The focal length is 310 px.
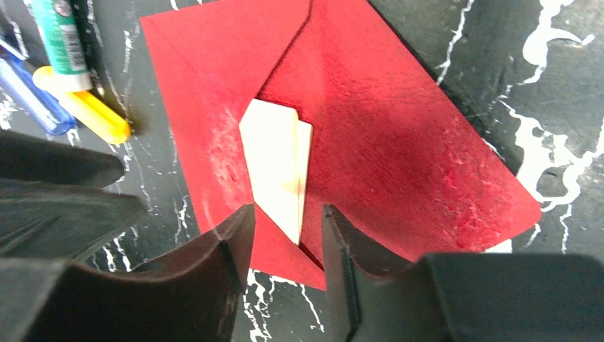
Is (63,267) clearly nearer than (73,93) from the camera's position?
Yes

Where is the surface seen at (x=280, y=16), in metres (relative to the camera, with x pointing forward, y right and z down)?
(0.132, -0.010, -0.068)

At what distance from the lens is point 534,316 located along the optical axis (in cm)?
3.0

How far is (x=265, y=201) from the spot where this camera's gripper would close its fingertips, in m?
0.033

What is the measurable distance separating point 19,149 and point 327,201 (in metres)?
0.150

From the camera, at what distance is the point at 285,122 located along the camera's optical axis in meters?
0.147

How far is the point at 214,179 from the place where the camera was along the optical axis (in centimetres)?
19.4

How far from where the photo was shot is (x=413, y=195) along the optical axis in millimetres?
138

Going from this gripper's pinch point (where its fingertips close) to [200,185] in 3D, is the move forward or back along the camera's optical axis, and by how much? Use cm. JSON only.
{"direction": "forward", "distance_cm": 5.5}

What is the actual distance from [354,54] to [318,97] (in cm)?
2.4

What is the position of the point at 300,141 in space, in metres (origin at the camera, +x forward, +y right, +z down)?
(0.151, -0.001, -0.016)

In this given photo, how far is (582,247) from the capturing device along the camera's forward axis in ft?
0.379

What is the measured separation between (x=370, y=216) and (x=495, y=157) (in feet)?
0.198

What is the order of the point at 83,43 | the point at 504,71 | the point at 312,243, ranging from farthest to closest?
the point at 83,43 → the point at 312,243 → the point at 504,71

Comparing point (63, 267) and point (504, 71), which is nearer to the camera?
point (63, 267)

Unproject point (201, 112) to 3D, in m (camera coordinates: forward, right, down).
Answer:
(0.177, -0.058, -0.035)

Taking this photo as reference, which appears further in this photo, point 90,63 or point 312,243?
point 90,63

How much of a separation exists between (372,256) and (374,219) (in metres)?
0.073

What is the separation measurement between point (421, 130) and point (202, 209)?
15.3 centimetres

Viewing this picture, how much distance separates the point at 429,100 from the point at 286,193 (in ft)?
0.281

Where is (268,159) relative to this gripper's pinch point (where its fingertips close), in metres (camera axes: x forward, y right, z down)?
(0.015, -0.010, -0.025)

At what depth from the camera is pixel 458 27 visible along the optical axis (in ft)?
0.346

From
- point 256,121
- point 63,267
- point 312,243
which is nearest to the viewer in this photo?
point 63,267

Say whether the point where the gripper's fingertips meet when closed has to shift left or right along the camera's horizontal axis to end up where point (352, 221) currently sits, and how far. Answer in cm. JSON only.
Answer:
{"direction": "right", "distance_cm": 3.4}

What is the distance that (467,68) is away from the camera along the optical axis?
0.109 metres

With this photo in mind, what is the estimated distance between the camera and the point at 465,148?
119 millimetres

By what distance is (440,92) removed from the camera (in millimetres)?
115
